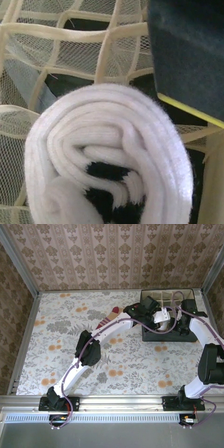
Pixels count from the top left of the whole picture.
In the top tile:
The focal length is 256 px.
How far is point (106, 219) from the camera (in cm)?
6.3
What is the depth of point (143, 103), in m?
0.063
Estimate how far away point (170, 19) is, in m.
0.061
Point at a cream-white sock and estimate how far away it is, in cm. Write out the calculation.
Location: (113, 178)
Edges: (27, 189), (192, 189)
Size in pixels = 192 - 27 = 165 px
Real size ≈ 4.1 cm
Distance = focal length · real size / size in pixels = 256 · 4.1 / 165 = 6.4 cm
